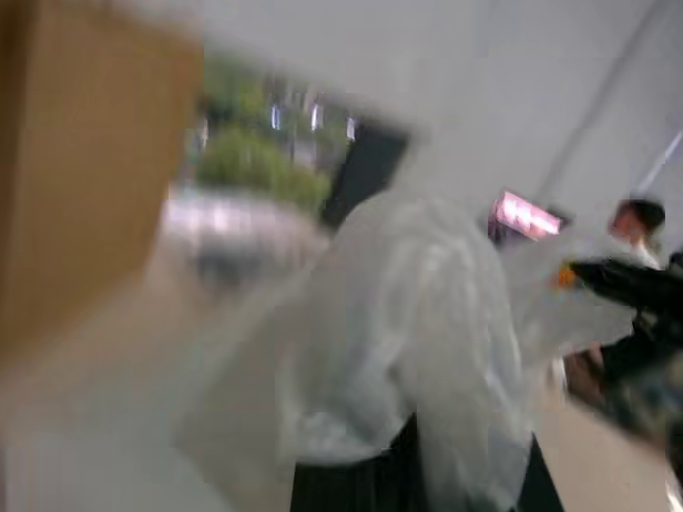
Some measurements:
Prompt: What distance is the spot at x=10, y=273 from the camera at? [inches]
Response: around 11.7 inches

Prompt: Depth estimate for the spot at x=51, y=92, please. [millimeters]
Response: around 256 millimeters

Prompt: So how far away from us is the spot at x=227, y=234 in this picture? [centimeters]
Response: around 52.4 centimeters

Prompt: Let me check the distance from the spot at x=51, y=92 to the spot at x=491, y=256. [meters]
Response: around 0.285 meters

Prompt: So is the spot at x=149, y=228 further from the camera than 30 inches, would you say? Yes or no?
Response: no

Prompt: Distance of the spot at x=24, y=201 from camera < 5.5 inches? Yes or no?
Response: no

